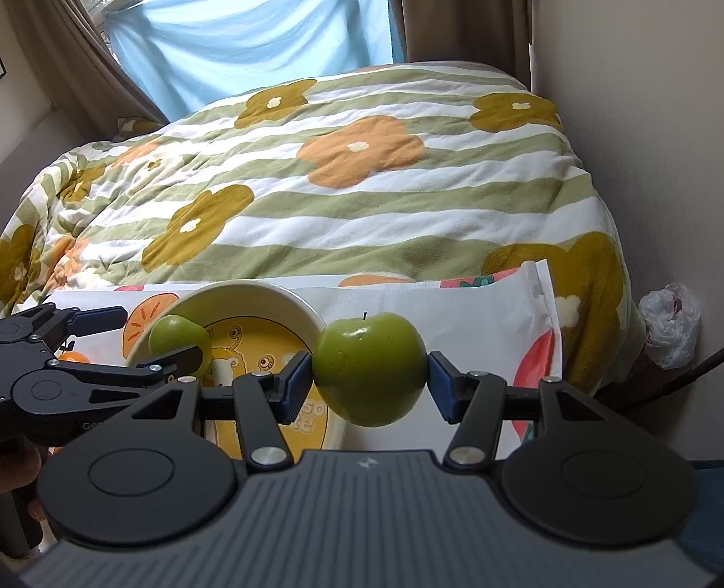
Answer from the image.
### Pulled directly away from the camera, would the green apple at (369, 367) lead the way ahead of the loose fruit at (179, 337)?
no

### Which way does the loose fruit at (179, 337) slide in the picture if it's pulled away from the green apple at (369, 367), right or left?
left

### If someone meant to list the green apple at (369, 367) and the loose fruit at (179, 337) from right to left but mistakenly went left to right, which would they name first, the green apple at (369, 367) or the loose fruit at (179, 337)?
the loose fruit

